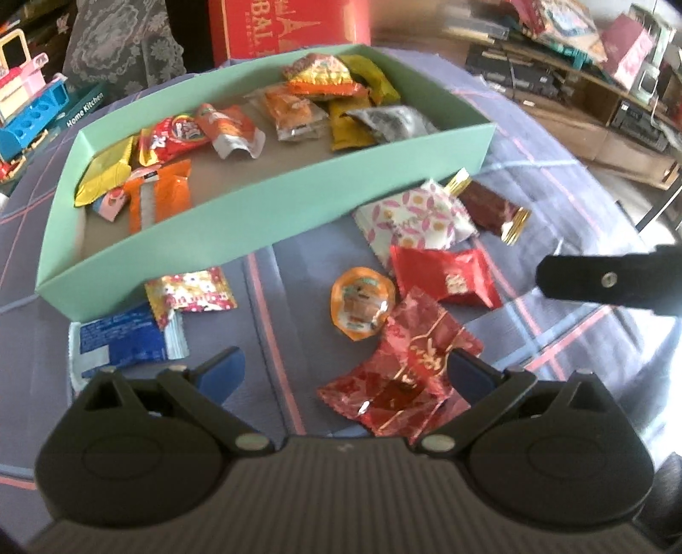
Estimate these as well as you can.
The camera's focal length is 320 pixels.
What distance separates the spot at [127, 56] from the camera? -> about 62.6 centimetres
Give me the depth of the spot at [360, 196]. -> about 22.8 centimetres
I'd like the distance from the camera to the spot at [359, 116]. -> about 25.5 centimetres
Give the range difference of the spot at [507, 167] relative to the spot at [400, 319]. -> about 10.1 centimetres
